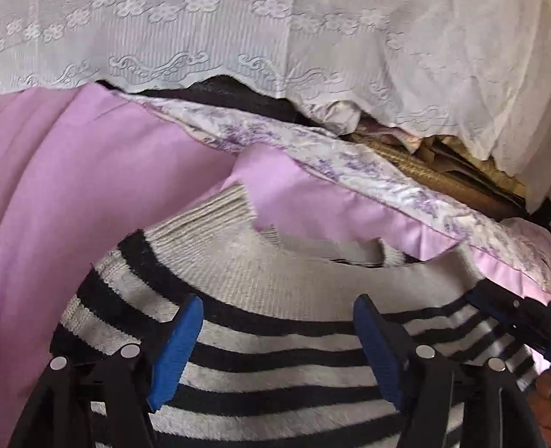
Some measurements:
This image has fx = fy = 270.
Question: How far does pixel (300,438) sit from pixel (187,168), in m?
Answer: About 0.252m, straight-line.

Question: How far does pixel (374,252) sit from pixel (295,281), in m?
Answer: About 0.103m, straight-line.

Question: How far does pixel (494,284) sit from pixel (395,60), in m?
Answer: About 0.380m, straight-line.

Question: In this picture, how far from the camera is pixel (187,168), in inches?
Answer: It's roughly 10.2in from the lens.

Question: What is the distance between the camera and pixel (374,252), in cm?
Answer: Approximately 25.6cm.

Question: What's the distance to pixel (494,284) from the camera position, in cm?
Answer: Approximately 15.7cm.

